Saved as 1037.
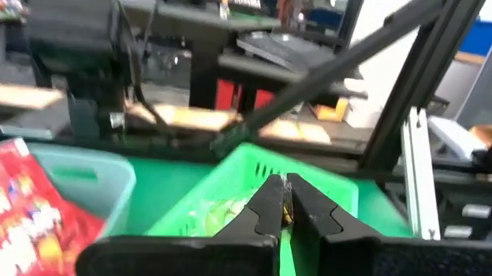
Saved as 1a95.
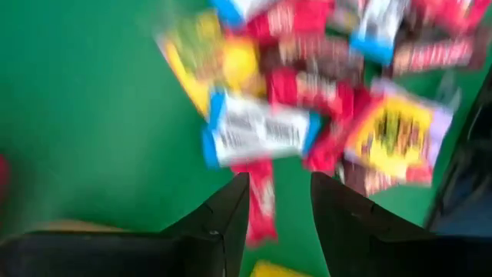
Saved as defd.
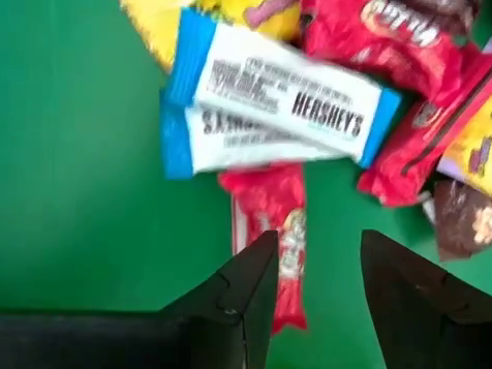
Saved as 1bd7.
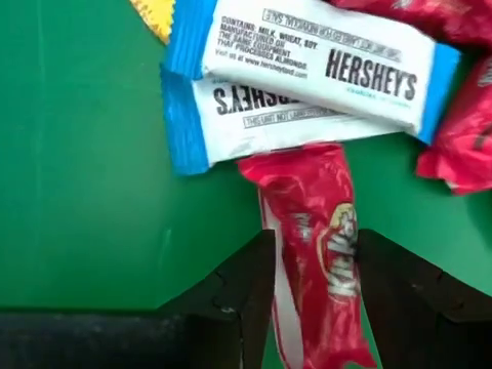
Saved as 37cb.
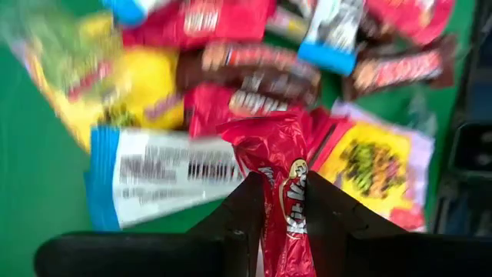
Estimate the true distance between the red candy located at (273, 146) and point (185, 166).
5.5 cm
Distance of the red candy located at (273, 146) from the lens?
9.7 cm
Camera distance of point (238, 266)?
4.7 cm
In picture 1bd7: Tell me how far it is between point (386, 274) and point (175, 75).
7.8 cm
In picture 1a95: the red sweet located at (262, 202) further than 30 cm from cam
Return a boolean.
False
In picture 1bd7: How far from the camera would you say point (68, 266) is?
11.0 cm
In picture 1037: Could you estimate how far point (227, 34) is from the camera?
57.4 cm
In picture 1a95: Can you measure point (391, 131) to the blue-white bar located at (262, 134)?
11.7 cm
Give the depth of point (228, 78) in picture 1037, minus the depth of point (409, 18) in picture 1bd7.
51.0 cm
